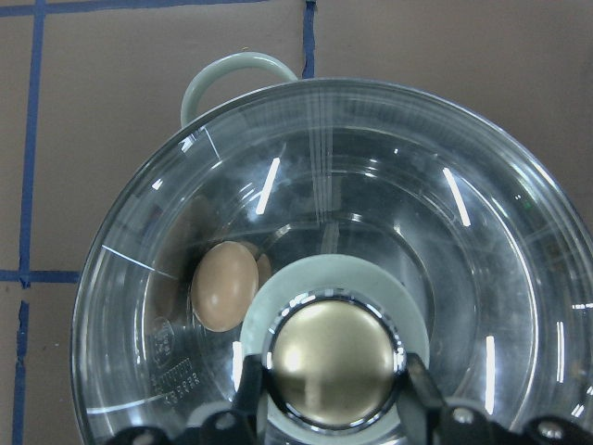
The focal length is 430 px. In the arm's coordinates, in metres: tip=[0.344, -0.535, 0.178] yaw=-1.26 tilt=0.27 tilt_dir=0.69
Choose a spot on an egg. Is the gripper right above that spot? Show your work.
Egg: at (223, 291)
Spot straight below the gripper: (330, 377)
Error right in the picture ≈ -0.069 m
Error up in the picture ≈ 0.031 m
Picture right, in the arm's axes = (cos(yaw), sin(yaw)) = (cos(-1.26), sin(-1.26)) = (0.306, -0.952)
Picture up, in the arm's axes = (-sin(yaw), cos(yaw)) = (0.952, 0.306)
Move = error right × picture right + error up × picture up = -0.069 × (0.306, -0.952) + 0.031 × (0.952, 0.306) = (0.008, 0.075) m
Goal = tip + move = (0.344, -0.535) + (0.008, 0.075) = (0.352, -0.460) m
Length of the move = √(0.008² + 0.075²) = 0.075 m
Lined up (within 0.02 m)? 0.075 ≥ 0.02, so no
